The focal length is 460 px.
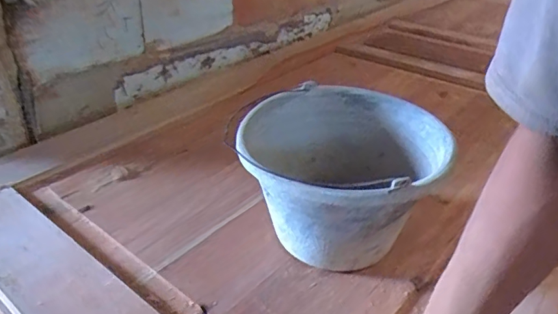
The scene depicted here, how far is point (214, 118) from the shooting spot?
97.8cm

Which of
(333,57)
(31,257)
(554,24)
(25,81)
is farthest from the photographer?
(333,57)

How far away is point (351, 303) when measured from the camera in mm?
540

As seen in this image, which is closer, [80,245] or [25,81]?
[80,245]

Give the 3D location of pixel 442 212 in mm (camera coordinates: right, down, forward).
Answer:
(242, 82, 682)

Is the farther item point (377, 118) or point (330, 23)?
point (330, 23)

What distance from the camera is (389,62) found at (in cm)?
125.8

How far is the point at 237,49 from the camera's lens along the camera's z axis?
1.427 meters

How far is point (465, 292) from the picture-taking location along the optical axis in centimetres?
34.3

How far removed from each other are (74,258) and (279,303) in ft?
0.894

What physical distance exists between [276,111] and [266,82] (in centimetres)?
54.6

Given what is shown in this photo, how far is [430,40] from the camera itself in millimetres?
1578

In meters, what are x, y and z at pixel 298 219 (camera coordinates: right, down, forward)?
(0.023, 0.072, 0.526)

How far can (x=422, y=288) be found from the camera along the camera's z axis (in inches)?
22.20

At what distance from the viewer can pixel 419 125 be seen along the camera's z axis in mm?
617

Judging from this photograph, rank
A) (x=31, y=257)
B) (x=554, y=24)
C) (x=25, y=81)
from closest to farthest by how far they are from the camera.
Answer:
(x=554, y=24) → (x=31, y=257) → (x=25, y=81)

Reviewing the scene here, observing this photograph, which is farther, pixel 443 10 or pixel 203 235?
pixel 443 10

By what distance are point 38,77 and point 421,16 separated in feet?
4.204

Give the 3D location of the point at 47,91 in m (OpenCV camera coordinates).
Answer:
(-0.508, -0.144, 1.013)

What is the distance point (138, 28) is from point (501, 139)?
88.8 cm

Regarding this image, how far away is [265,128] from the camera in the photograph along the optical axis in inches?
23.74

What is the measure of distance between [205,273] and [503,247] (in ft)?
1.169

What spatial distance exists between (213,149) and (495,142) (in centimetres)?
55.0
